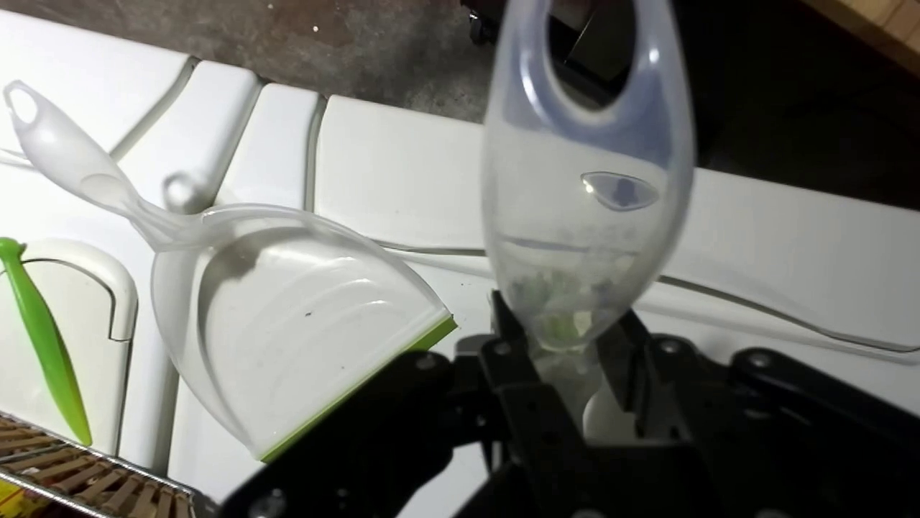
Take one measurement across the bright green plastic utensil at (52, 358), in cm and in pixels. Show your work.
True size ≈ 17.6 cm
Endpoints: (7, 238), (86, 445)
Size in the image = sqrt((86 - 7)^2 + (445 - 238)^2) = 222 px
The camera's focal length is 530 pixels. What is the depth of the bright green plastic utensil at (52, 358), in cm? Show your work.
Depth = focal length * true size / size in the image = 530 * 17.6 / 222 = 42.0 cm
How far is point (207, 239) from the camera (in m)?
0.395
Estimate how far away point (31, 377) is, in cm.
42.8
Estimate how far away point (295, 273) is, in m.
0.425
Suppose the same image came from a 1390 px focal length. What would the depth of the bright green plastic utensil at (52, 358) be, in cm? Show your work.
Depth = focal length * true size / size in the image = 1390 * 17.6 / 222 = 110.2 cm
